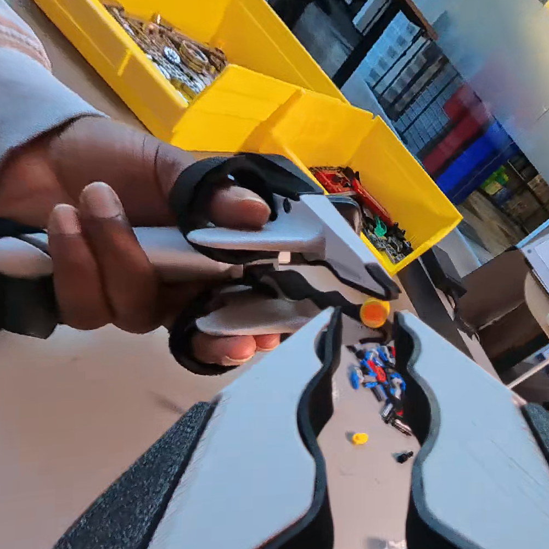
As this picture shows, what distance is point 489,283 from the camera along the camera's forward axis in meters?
2.275

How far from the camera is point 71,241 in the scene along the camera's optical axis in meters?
0.201

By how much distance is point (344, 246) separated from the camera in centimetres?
16.7

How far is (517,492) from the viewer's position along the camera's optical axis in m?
0.062

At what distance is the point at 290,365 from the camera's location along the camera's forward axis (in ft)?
0.351

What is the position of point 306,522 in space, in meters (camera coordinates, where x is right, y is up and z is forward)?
(0.005, -0.039, 0.064)

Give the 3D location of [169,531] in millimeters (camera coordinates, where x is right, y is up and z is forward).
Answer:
(-16, -41, 68)

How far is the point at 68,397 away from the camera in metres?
0.244

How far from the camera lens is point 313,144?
63.3 cm

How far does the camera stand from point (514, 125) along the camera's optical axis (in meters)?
4.543

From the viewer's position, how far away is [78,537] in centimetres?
6.9
